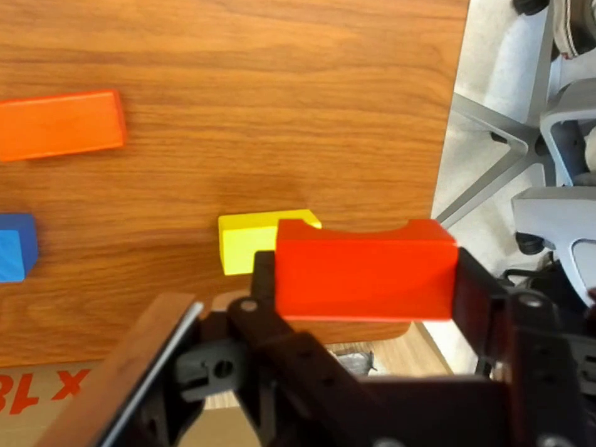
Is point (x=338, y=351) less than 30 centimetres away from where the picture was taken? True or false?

False.

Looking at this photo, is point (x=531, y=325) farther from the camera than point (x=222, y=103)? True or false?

False.

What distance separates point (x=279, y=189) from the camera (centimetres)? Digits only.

29.6

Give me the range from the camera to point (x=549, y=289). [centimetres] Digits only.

132.6

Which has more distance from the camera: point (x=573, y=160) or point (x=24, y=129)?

point (x=573, y=160)

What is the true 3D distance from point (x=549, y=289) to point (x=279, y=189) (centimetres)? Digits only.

127.8

